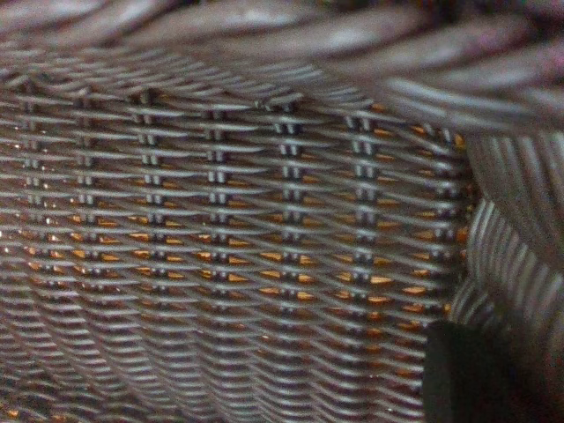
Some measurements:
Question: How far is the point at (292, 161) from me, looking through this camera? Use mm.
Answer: 184 mm

